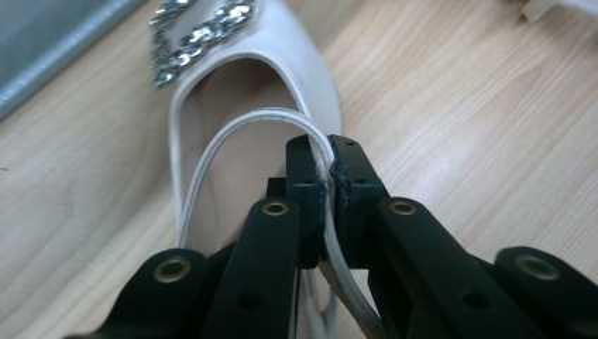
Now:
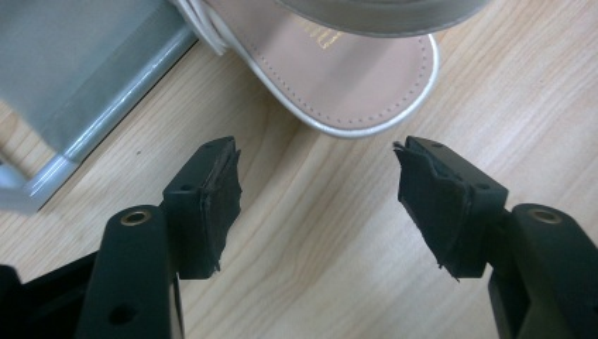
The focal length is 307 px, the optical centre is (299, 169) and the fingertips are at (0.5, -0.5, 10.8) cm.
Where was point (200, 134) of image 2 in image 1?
[76, 155]
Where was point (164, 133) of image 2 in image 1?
[35, 151]
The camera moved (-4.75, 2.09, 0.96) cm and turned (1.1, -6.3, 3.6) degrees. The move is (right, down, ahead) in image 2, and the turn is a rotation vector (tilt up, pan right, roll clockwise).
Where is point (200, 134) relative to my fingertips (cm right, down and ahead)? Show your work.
Match in image 1: (76, 155)
Lens distortion: small
Without the rotation = (76, 155) rotated by (-1.1, 6.3, -3.6) degrees = (124, 174)
Disparity in x = 124 - 200 = -76 px
Pixels from centre = 124 - 299 = -175 px
Depth = (focal length × move right - pixels from centre × move ahead) / disparity = (307 × (-4.75) - (-175) × 0.96) / (-76) = (-1458.25 - (-168)) / (-76) = -1290.25 / (-76) = 17.0 cm
Right of the camera = (x - centre x) × depth / focal length = (200 - 299) × 17.0 / 307 = -5.5 cm
Down from the camera = (y - centre y) × depth / focal length = (134 - 169) × 17.0 / 307 = -1.9 cm
From the fingertips = (right, down, depth) - fingertips = (-5.5, -1.9, 17.0) - (0.5, -0.5, 10.8) = (-6.0, -1.4, 6.2) cm
If I closed now, would that point be between the fingertips? no
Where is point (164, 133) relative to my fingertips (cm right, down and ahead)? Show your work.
Match in image 1: (35, 151)
Lens distortion: small
Without the rotation = (35, 151) rotated by (-1.1, 6.3, -3.6) degrees = (89, 172)
Disparity in x = 89 - 164 = -75 px
Pixels from centre = 89 - 299 = -210 px
Depth = (focal length × move right - pixels from centre × move ahead) / disparity = (307 × (-4.75) - (-210) × 0.96) / (-75) = (-1458.25 - (-201.6)) / (-75) = -1256.65 / (-75) = 16.8 cm
Right of the camera = (x - centre x) × depth / focal length = (164 - 299) × 16.8 / 307 = -7.4 cm
Down from the camera = (y - centre y) × depth / focal length = (133 - 169) × 16.8 / 307 = -2.0 cm
From the fingertips = (right, down, depth) - fingertips = (-7.4, -2.0, 16.8) - (0.5, -0.5, 10.8) = (-7.9, -1.5, 6.0) cm
If I closed now, would that point be between the fingertips? no
